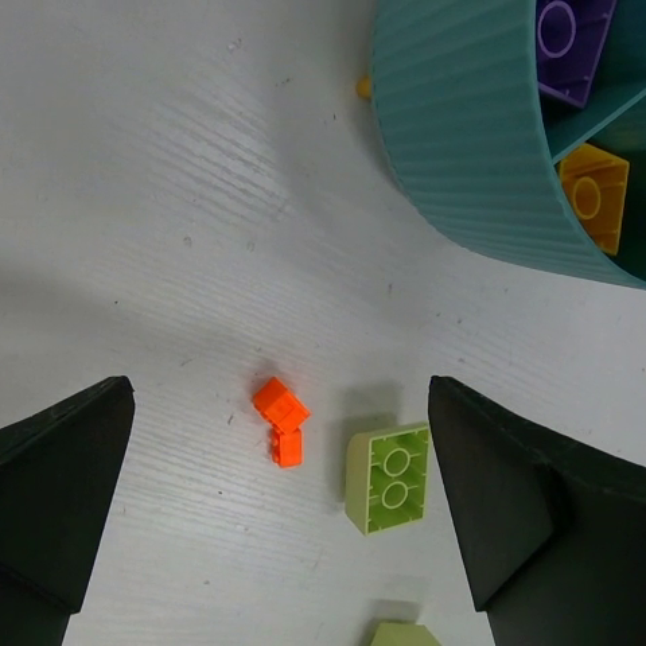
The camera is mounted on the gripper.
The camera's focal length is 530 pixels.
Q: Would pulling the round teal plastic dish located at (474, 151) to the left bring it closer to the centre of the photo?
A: yes
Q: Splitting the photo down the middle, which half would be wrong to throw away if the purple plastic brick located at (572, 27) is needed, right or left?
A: right
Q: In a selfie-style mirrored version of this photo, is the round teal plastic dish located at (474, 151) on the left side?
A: yes
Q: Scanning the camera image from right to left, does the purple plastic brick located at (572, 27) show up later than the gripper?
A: no
